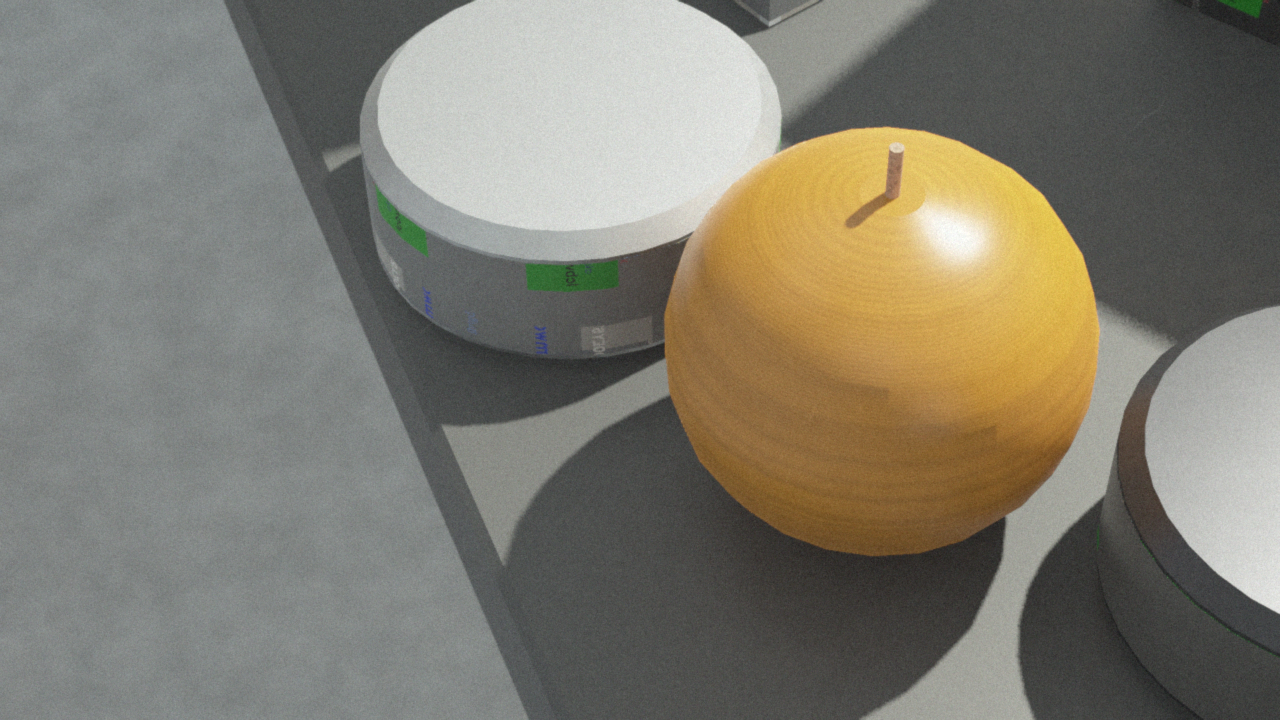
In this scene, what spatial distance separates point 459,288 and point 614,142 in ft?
0.137

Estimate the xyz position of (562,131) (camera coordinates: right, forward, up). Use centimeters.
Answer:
(-1.5, 42.6, 4.5)

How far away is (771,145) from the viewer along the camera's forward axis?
1.402ft

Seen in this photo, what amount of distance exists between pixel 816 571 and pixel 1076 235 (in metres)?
0.106

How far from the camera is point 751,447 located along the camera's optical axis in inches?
14.24

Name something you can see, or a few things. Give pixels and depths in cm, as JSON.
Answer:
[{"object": "can", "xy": [557, 165], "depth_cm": 41.9}]

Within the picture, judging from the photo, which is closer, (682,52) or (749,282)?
(749,282)

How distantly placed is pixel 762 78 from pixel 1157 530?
0.433 ft

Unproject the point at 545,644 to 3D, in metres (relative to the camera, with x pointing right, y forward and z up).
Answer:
(-0.017, 0.385, -0.051)

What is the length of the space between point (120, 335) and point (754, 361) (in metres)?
1.429

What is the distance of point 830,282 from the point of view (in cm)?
35.2

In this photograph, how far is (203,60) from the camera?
195.4 centimetres

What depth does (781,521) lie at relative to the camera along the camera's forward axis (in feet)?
1.225

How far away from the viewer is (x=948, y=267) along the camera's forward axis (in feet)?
1.152

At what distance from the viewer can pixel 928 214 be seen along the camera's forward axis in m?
0.357

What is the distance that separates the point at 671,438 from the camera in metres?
0.417

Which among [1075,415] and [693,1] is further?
[693,1]

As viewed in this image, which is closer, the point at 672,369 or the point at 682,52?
the point at 672,369
